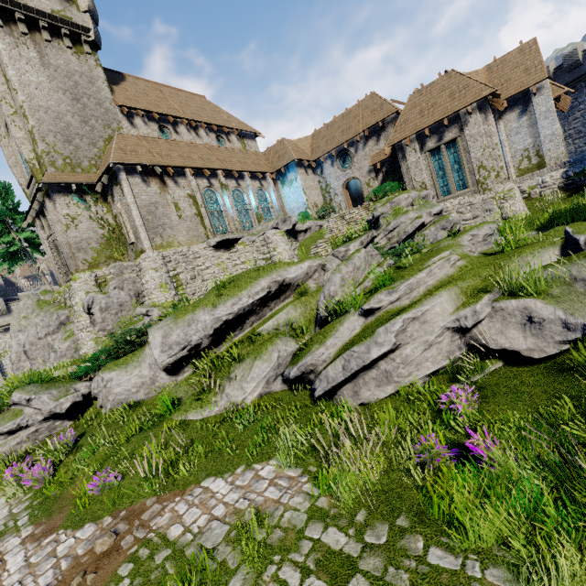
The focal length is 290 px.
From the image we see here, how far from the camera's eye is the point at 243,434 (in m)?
7.29

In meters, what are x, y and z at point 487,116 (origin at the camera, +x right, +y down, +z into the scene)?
(12.30, -11.14, 18.52)

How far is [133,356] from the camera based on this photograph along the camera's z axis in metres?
10.9

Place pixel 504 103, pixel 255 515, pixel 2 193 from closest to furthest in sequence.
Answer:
pixel 255 515 < pixel 504 103 < pixel 2 193

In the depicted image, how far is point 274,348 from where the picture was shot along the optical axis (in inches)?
360

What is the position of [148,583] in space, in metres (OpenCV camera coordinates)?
(-2.05, 4.13, 4.16)

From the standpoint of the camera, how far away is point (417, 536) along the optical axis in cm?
365

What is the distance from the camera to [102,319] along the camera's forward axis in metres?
17.3

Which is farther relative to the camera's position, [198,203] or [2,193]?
[2,193]

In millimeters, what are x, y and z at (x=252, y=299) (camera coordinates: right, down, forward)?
(-1445, 244, 10391)

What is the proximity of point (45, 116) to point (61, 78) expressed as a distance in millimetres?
3427

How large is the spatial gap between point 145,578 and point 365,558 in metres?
3.24

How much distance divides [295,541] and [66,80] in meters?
28.6

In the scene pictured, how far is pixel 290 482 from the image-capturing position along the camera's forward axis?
5227 mm

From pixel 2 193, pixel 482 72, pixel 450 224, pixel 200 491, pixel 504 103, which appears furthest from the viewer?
pixel 2 193

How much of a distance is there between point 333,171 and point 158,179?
16.2m

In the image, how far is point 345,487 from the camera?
4594 millimetres

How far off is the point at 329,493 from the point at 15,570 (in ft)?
19.1

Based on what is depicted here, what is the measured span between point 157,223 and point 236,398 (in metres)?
15.5

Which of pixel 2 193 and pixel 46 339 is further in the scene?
pixel 2 193

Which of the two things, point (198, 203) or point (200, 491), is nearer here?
point (200, 491)

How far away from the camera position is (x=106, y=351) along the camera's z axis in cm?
1162

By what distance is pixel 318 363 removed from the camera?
7.68 metres
